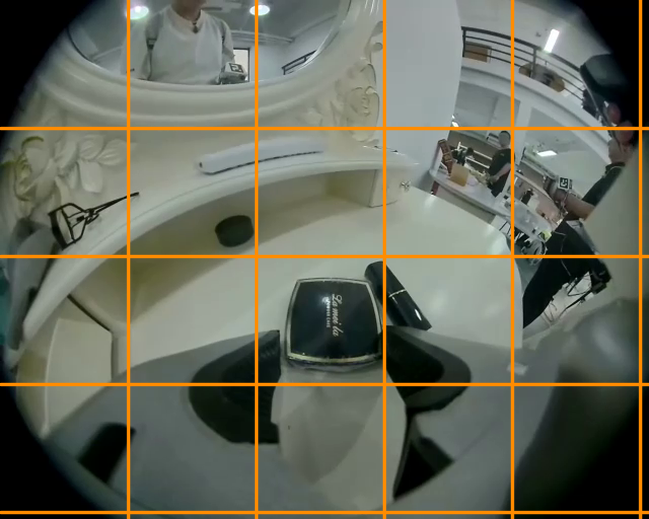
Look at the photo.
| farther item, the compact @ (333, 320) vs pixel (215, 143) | pixel (215, 143) |
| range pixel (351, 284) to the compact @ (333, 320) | 3.4 centimeters |
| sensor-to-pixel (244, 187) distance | 10.5 centimeters |
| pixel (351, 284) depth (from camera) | 12.2 centimeters |
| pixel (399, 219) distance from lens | 25.7 centimeters |
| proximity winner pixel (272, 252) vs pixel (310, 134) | pixel (272, 252) |
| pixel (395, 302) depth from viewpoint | 11.3 centimeters |
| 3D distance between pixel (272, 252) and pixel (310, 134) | 21.0 centimeters |
